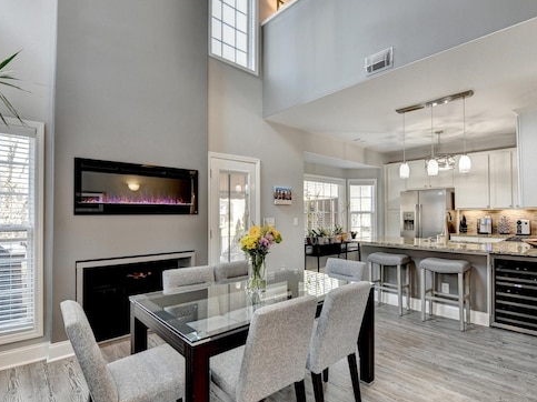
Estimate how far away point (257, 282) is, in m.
2.373
